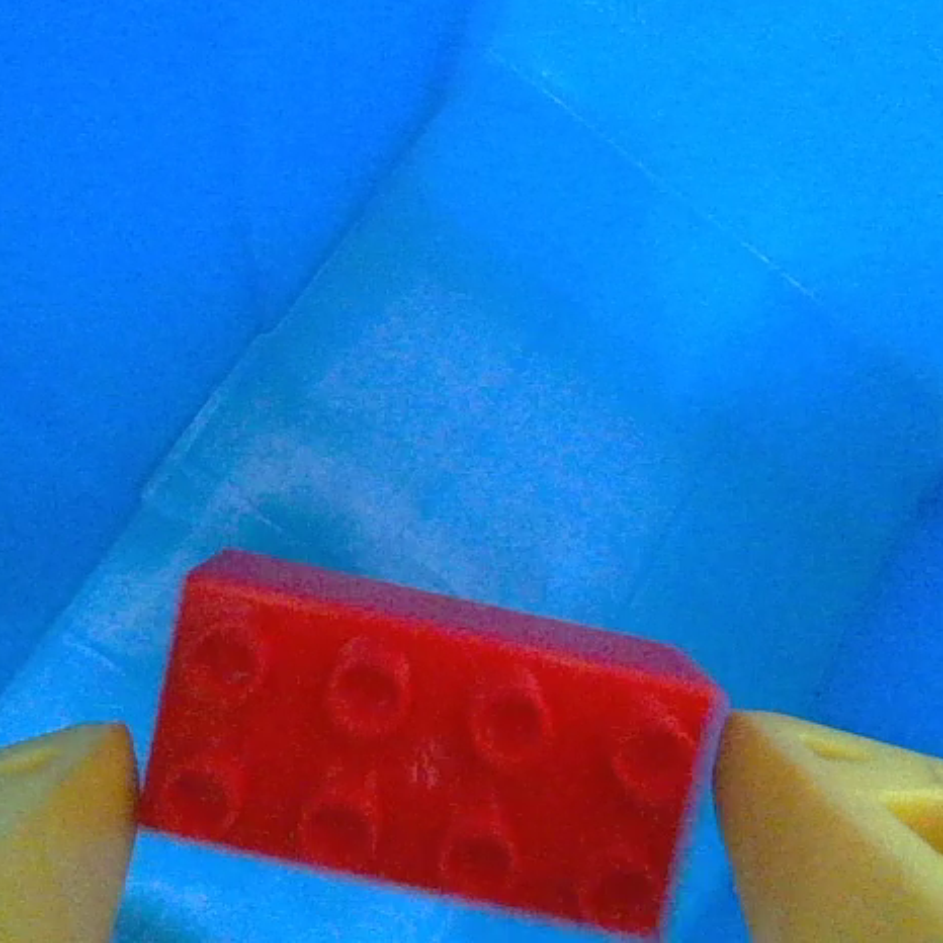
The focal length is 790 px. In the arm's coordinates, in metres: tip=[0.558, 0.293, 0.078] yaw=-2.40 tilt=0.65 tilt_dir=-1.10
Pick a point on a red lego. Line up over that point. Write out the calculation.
Red lego: pixel (357, 725)
Spot straight below the gripper: (428, 757)
Gap right in the picture: about -0.010 m
Gap up in the picture: about 0.005 m
Picture right, in the arm's axes = (cos(yaw), sin(yaw)) = (cos(-2.40), sin(-2.40)) = (-0.737, -0.675)
Picture up, in the arm's axes = (-sin(yaw), cos(yaw)) = (0.675, -0.737)
Move = gap right * picture right + gap up * picture up = -0.010 * (-0.737, -0.675) + 0.005 * (0.675, -0.737) = (0.011, 0.003) m
Target = tip + move = (0.558, 0.293) + (0.011, 0.003) = (0.569, 0.296) m
Distance to move = sqrt(0.011^2 + 0.003^2) = 0.011 m
Lined up to begin with (within 0.02 m)? 0.011 < 0.02, so yes
